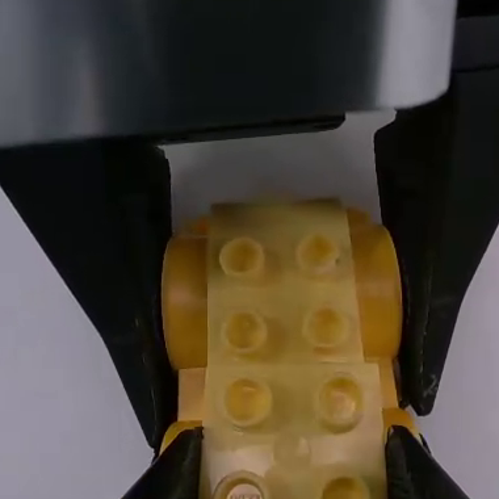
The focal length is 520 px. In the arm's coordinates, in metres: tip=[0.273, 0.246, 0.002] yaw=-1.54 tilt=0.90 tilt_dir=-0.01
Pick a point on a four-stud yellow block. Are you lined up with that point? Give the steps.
Four-stud yellow block: pixel (293, 464)
Where the gripper would land if lowered straight down: (296, 458)
Offset right in the picture ~ -0.001 m
Offset up in the picture ~ -0.002 m
Picture right, in the arm's axes = (cos(yaw), sin(yaw)) = (cos(-1.54), sin(-1.54)) = (0.031, -1.000)
Picture up, in the arm's axes = (-sin(yaw), cos(yaw)) = (1.000, 0.031)
Move = offset right * picture right + offset up * picture up = -0.001 * (0.031, -1.000) + (-0.002) * (1.000, 0.031) = (-0.002, 0.001) m
Goal = tip + move = (0.273, 0.246) + (-0.002, 0.001) = (0.271, 0.247) m
Length of the move = sqrt((-0.002)**2 + 0.001**2) = 0.002 m
Lined up (within 0.02 m)? 0.002 < 0.02, so yes
